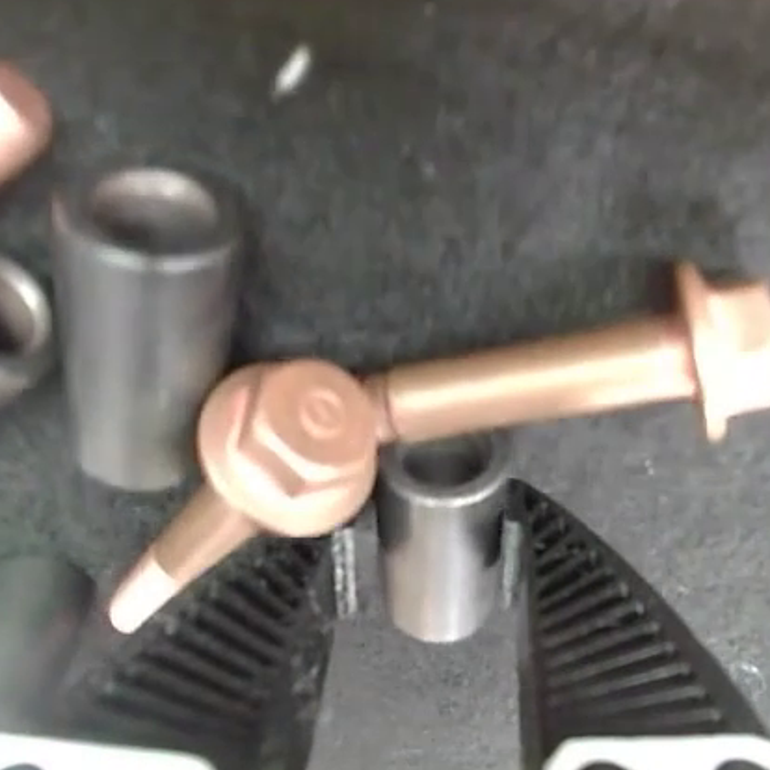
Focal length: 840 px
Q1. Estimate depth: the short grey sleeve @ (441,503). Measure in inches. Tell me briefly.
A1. From the viewpoint of this photo, the short grey sleeve @ (441,503) is 4.4in away.

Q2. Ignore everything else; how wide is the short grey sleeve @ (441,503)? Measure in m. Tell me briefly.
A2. The true width of the short grey sleeve @ (441,503) is 0.018m.

